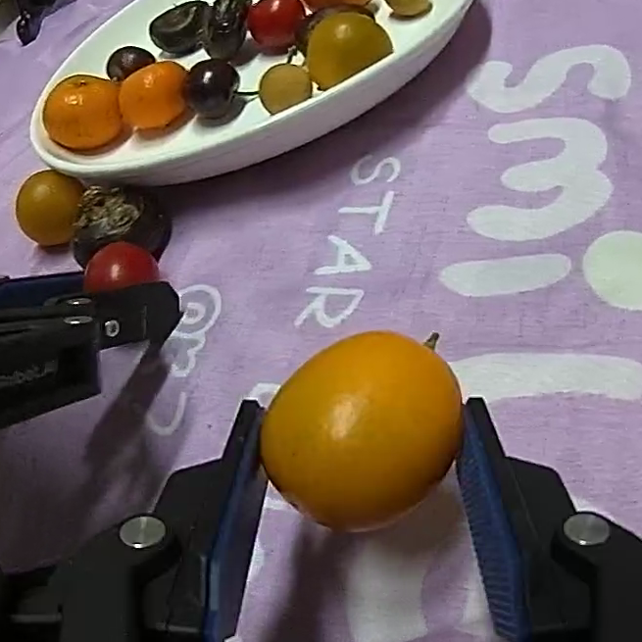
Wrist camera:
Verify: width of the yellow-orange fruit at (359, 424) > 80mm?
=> No
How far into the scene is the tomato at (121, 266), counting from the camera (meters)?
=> It's 0.194m away.
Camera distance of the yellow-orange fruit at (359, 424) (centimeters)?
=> Roughly 9.9cm from the viewpoint.
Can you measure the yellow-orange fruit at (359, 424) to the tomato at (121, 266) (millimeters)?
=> Close to 129mm.
